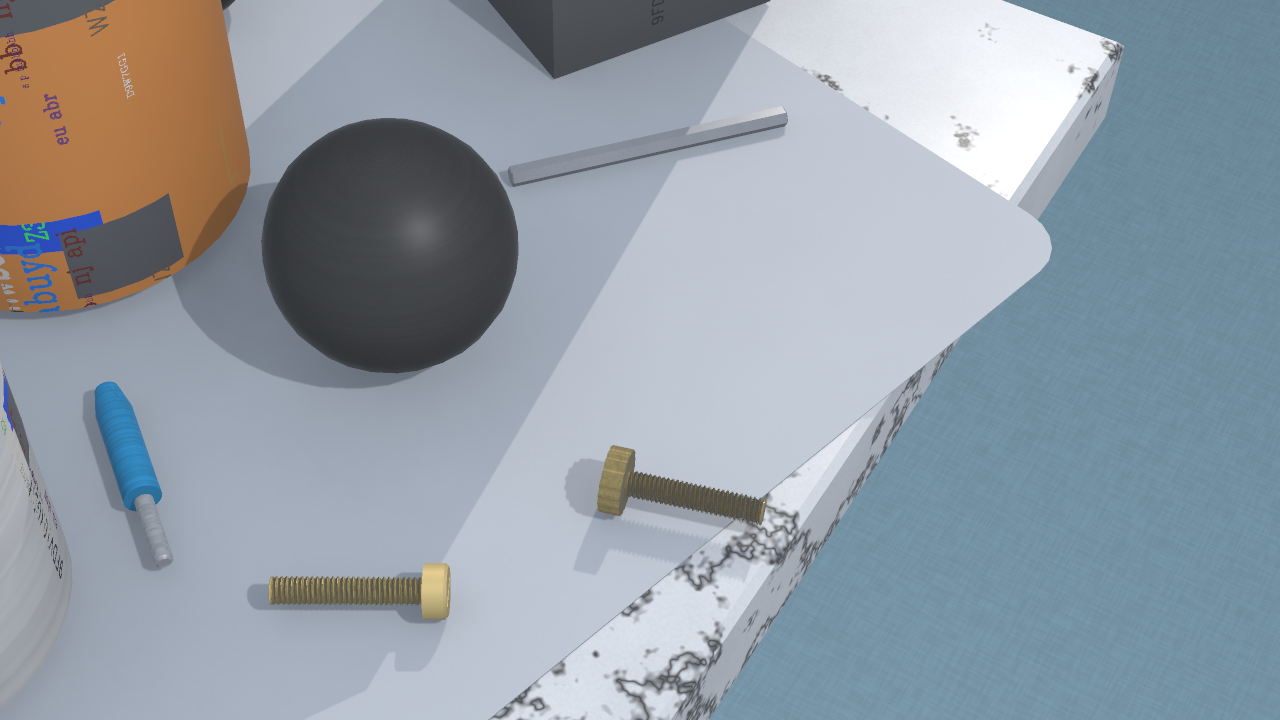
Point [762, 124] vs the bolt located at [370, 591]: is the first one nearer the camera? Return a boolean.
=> False
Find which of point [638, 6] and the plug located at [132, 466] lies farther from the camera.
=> Point [638, 6].
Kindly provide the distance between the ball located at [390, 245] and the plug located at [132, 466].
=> 7.3 centimetres.
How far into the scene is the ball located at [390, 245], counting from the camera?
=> 37.7 centimetres.
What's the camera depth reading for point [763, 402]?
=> 41.4 centimetres.
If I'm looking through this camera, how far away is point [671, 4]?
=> 48.8 centimetres.
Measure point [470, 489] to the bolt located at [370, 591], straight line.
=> 3.7 centimetres.
